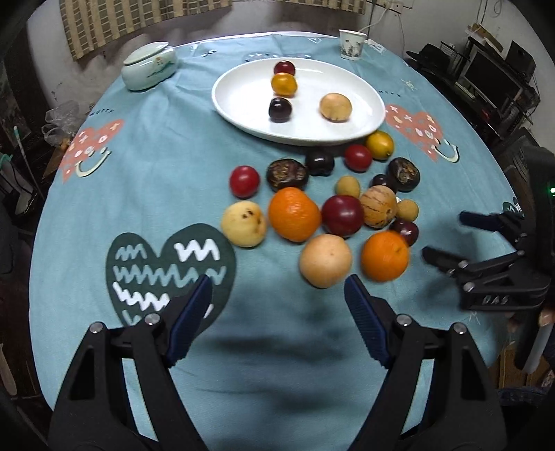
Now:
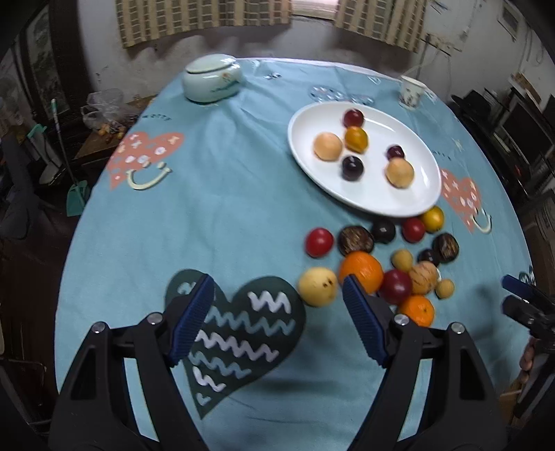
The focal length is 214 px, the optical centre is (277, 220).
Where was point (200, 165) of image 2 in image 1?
[135, 140]
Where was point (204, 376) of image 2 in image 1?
hidden
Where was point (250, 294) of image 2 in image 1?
[176, 245]
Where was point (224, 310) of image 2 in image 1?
[155, 267]
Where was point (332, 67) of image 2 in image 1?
[270, 35]
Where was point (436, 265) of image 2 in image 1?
[393, 190]
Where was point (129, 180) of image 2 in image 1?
[77, 170]
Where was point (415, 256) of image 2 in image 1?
[364, 183]
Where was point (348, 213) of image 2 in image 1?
[277, 150]
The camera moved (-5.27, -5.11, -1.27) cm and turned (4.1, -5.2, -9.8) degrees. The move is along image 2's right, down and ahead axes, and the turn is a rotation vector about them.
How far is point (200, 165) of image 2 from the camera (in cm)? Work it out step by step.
Same point in image 1: (135, 140)
Lens distortion: too large to triangulate
Estimated depth ≈ 28.3 cm
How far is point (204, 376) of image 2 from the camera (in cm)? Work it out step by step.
Same point in image 1: hidden, so can't triangulate
Estimated depth ≈ 15.4 cm
